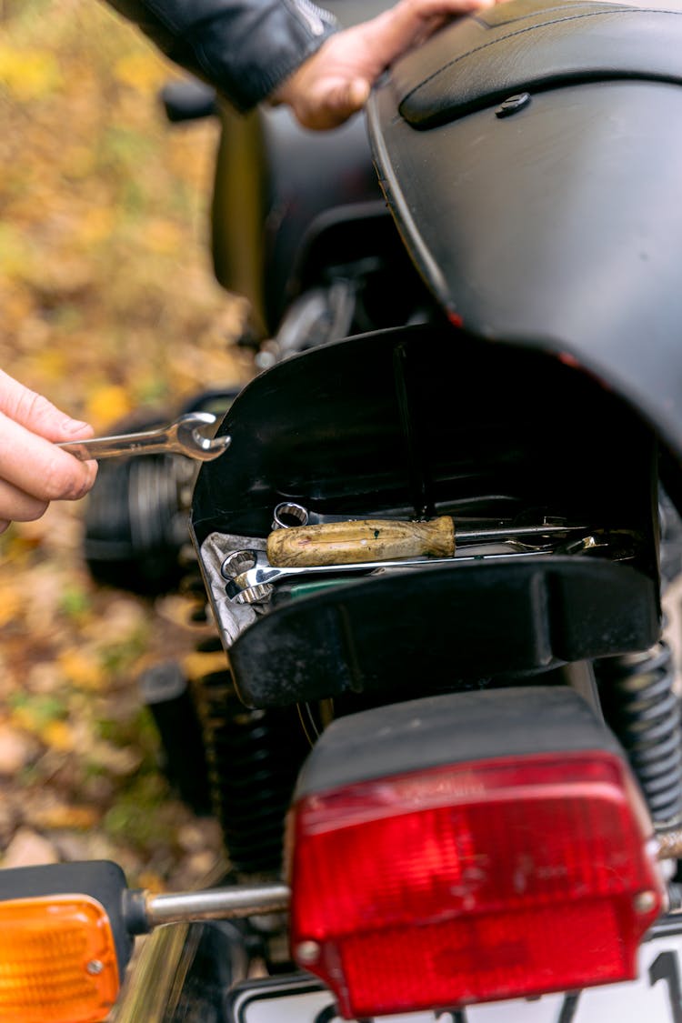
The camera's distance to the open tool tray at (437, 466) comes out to 69.4 cm.
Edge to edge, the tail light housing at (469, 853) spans 14.3 cm.
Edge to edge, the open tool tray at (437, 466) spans 21.5 cm.
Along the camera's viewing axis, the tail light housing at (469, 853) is 55.5 cm out.
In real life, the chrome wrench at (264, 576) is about 15.7 cm long.
